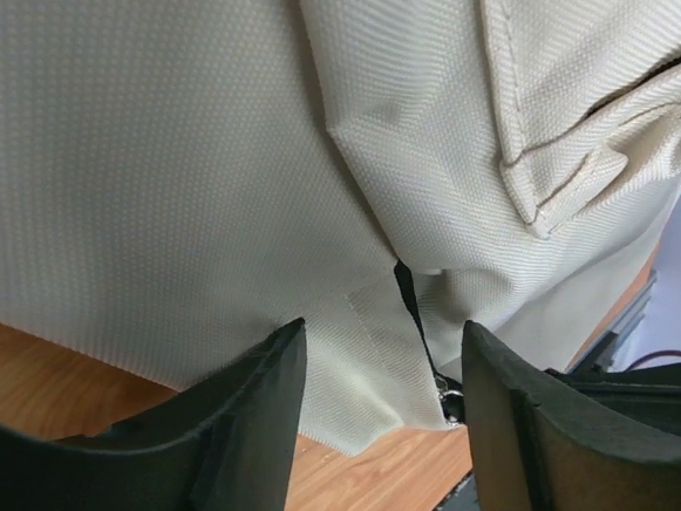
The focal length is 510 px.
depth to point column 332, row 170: 11.4 cm
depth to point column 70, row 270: 9.5 cm
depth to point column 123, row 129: 8.7 cm
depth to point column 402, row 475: 24.8 cm
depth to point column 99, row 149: 8.8 cm
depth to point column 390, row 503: 24.9 cm
